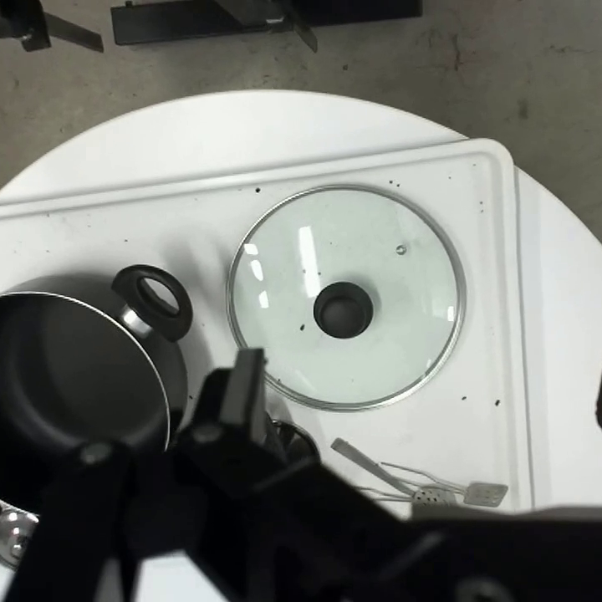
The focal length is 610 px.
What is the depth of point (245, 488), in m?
0.098
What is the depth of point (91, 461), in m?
0.106
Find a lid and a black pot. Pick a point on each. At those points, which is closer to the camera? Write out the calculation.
Lid: pixel (344, 283), depth ≈ 60.6 cm
Black pot: pixel (58, 370), depth ≈ 71.1 cm
Comparison: 60.6 < 71.1
Closer to the camera: lid
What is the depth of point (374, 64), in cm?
124.1
